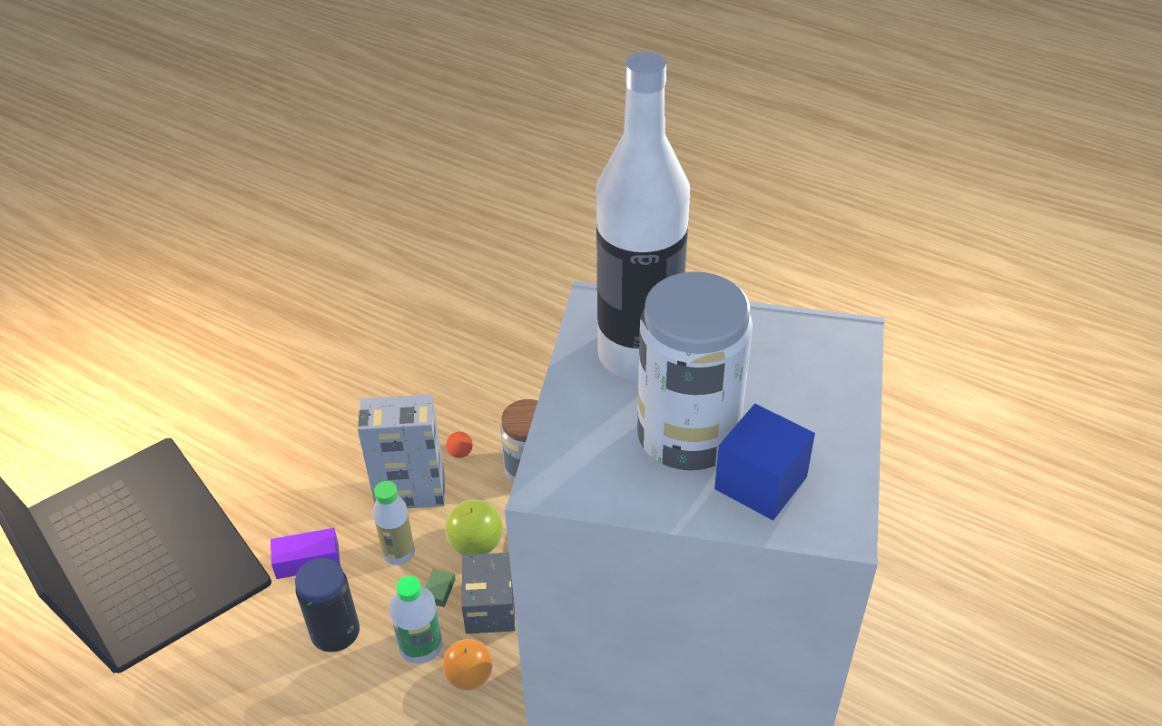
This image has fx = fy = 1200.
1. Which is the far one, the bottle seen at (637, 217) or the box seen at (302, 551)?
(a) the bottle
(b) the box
b
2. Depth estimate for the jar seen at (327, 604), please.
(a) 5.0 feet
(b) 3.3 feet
a
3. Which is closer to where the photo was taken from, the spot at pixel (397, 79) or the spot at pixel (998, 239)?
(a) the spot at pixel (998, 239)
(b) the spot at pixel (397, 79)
a
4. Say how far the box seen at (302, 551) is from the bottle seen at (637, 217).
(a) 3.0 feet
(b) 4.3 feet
a
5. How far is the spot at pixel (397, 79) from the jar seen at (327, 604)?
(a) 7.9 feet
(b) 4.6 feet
b
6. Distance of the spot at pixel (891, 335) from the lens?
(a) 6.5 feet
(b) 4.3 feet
a
